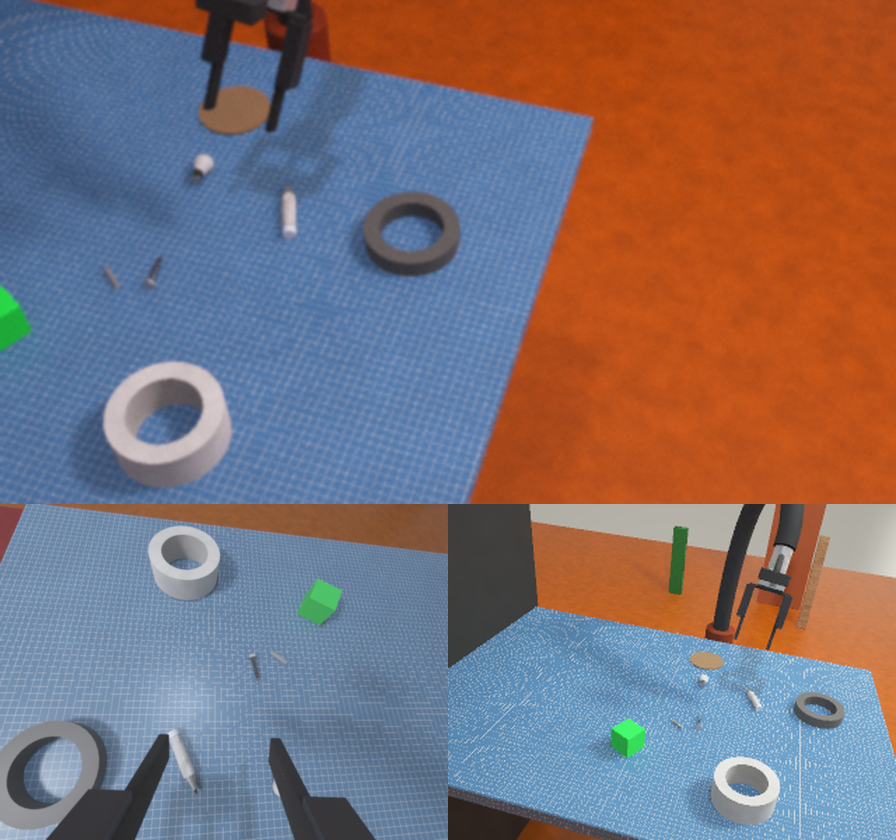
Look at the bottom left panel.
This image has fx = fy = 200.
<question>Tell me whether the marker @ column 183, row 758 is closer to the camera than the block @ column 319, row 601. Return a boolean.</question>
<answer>true</answer>
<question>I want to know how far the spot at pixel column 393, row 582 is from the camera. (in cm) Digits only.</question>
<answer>44.5</answer>
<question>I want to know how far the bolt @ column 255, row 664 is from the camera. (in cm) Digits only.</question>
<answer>32.5</answer>
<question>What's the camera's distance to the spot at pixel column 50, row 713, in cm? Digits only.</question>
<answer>27.2</answer>
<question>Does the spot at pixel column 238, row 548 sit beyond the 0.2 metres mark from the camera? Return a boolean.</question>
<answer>true</answer>
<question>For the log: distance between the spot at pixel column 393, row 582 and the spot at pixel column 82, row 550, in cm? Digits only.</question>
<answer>63.6</answer>
